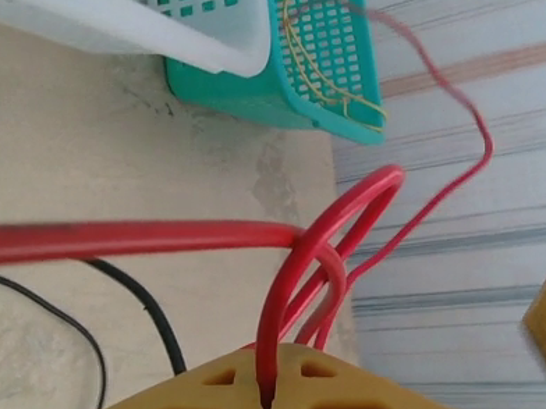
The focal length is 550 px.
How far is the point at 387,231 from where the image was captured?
0.76 m

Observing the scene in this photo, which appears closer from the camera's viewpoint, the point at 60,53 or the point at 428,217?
the point at 60,53

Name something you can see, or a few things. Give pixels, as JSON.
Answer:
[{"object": "red cable", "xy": [339, 226]}, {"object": "black cable", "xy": [146, 298]}]

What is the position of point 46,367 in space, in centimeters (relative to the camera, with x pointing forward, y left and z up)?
(27.1, 11.2, -8.1)

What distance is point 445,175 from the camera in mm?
735

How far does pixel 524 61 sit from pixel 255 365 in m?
0.73

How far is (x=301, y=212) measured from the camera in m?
0.60

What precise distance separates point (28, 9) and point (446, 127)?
613mm

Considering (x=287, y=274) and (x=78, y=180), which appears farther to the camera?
(x=78, y=180)

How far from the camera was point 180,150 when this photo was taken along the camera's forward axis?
0.40 m

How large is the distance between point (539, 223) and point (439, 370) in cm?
23.0

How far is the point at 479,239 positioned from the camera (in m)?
0.71

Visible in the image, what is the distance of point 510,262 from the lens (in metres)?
0.70

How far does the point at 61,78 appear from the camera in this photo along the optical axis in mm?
304

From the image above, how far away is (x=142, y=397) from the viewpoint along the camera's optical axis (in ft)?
0.25

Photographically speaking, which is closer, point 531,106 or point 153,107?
point 153,107

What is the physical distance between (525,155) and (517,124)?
0.04 m

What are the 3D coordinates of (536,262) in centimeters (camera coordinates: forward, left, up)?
(68.7, -32.9, -7.1)
